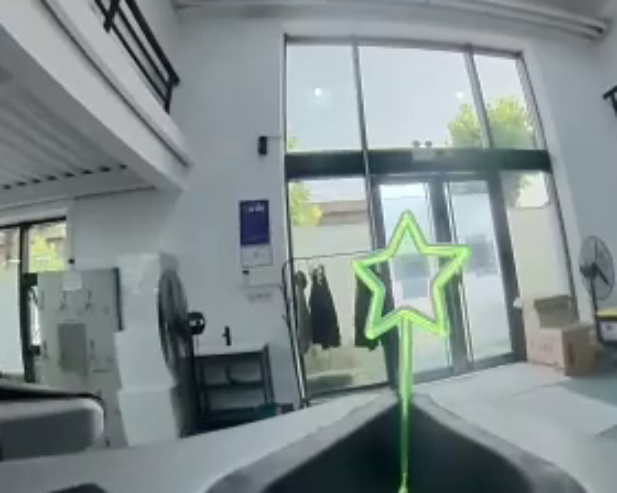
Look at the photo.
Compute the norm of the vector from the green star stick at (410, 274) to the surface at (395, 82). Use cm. around 245.3 centimeters
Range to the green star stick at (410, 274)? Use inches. around 138.4 inches
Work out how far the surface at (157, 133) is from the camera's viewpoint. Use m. around 2.814 meters
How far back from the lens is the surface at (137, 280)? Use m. around 3.034 meters
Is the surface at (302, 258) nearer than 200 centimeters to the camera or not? no
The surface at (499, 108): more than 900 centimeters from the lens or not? no
